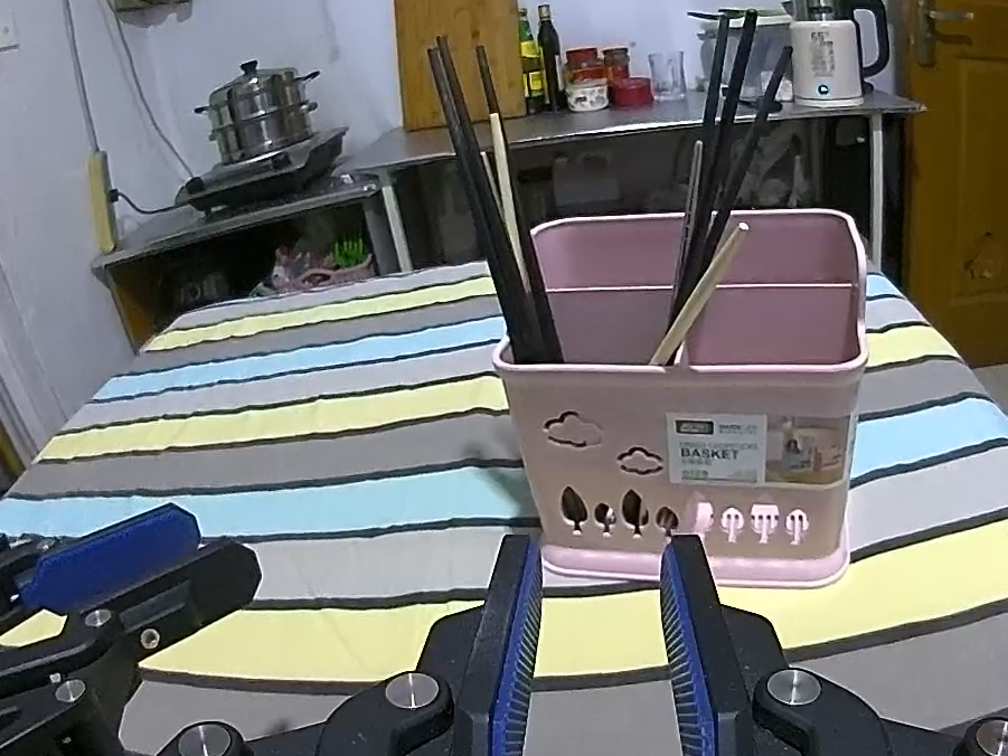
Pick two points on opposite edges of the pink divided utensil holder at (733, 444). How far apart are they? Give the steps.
True size ≈ 13.7 cm
Opposite edges: (507, 397), (856, 397)
Size in the image = 856 − 507 = 349 px
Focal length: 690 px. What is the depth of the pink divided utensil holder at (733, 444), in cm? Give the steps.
Depth = focal length × true size ÷ size in the image = 690 × 13.7 ÷ 349 = 27.1 cm
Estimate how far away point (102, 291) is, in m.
1.295
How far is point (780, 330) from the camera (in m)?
0.283
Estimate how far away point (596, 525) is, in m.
0.305
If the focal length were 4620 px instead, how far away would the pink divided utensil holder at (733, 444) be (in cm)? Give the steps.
Depth = focal length × true size ÷ size in the image = 4620 × 13.7 ÷ 349 = 181.4 cm
